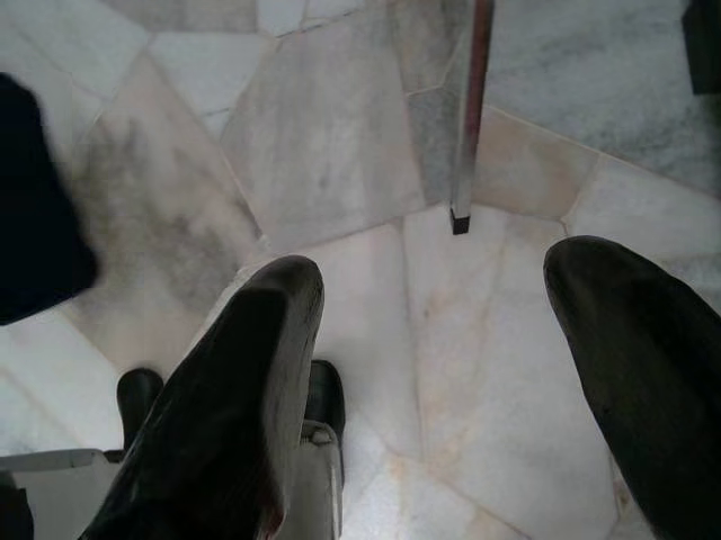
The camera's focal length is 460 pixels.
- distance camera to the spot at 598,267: 3 inches
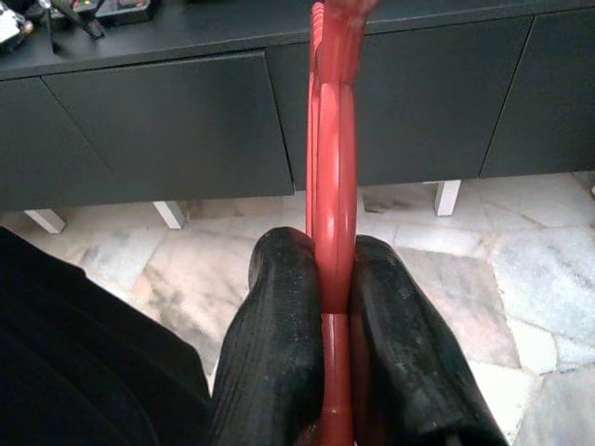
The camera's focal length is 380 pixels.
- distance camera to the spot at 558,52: 21 inches
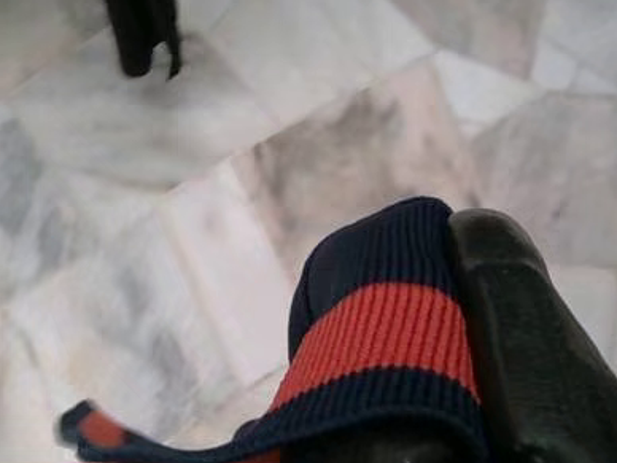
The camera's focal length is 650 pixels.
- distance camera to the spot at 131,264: 35 inches
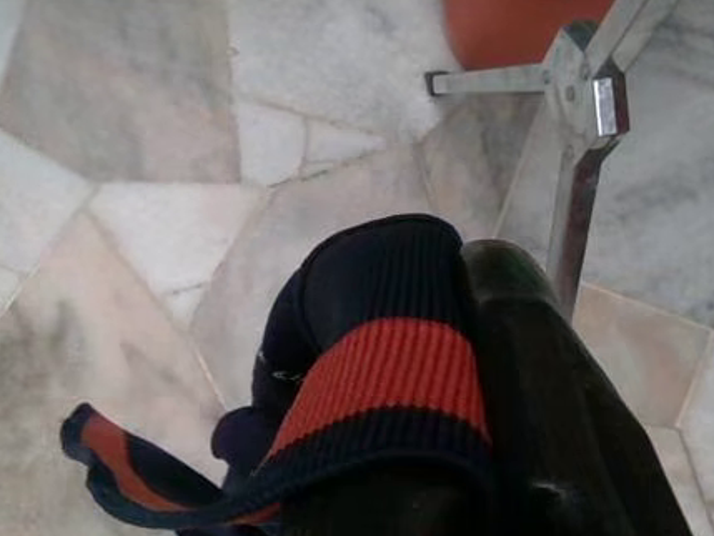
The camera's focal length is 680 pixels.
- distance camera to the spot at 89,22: 32 inches
